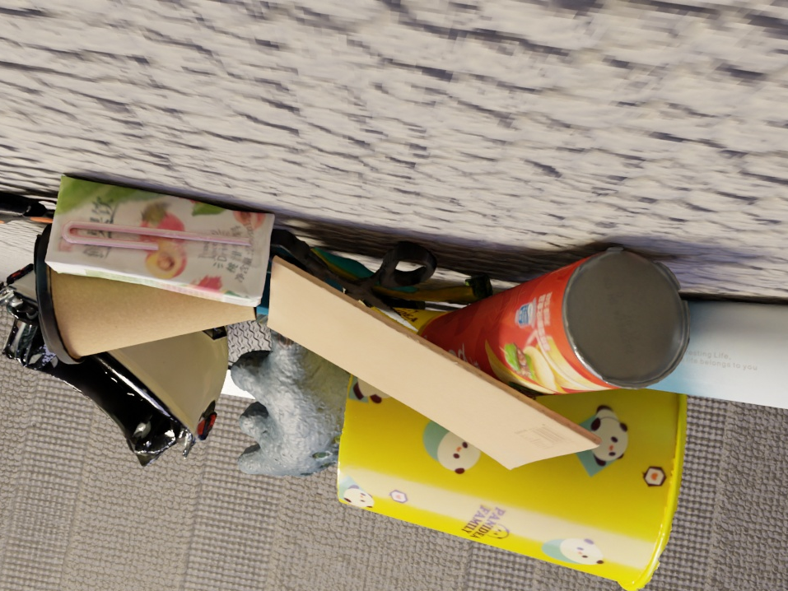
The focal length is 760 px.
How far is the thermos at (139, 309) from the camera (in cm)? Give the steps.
Edges: (38, 236), (252, 319)
Physical span parallel to the image plane ≈ 15.0 cm
Span in pixels = √((252 - 38)² + (319 - 236)²) = 230 px
Depth = focal length × physical span / span in pixels = 760 × 15.0 / 230 = 49.6 cm
